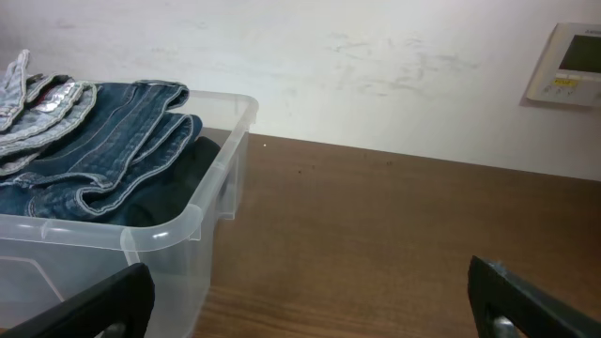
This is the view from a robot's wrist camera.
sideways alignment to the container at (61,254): Left 0.143 m.
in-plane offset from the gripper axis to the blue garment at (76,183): Left 0.161 m, down 0.030 m.
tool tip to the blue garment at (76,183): 0.204 m.
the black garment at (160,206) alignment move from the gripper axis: Left 0.115 m, down 0.062 m.
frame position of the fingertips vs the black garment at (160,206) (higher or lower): Lower.
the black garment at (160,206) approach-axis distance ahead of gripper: 0.143 m.
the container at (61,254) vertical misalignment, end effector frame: Down 0.052 m.
